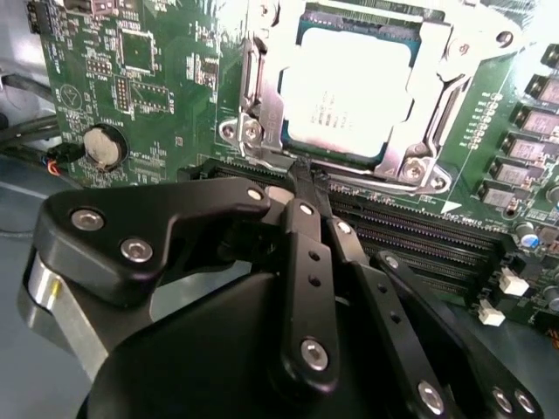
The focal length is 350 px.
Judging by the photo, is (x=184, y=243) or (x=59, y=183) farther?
(x=59, y=183)

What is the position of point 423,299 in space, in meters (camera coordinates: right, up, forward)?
(0.043, -0.027, 0.103)

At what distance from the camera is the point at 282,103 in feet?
0.453

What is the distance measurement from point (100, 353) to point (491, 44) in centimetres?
14.1

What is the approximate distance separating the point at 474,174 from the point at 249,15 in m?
0.107

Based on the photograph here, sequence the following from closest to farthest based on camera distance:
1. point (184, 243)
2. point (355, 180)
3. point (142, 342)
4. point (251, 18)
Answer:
1. point (142, 342)
2. point (184, 243)
3. point (251, 18)
4. point (355, 180)

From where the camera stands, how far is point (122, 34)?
0.148 m

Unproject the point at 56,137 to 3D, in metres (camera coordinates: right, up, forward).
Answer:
(-0.131, 0.042, 0.203)

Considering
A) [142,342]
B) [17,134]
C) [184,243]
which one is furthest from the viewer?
[17,134]

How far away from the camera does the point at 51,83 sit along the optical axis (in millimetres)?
170

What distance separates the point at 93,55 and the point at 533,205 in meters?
0.201

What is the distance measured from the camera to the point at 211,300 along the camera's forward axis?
0.074m

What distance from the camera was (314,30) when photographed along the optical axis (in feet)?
0.400

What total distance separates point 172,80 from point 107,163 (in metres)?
0.060

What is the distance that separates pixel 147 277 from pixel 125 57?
125mm

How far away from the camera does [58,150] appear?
0.176 m

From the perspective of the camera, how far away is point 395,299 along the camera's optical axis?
91mm

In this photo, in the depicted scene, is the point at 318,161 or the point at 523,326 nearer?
the point at 318,161

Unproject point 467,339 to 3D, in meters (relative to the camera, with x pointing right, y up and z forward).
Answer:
(0.051, -0.035, 0.092)

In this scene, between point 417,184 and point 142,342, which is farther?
point 417,184

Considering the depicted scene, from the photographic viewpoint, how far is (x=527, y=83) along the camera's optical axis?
0.119m

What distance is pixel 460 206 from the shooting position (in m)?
0.147
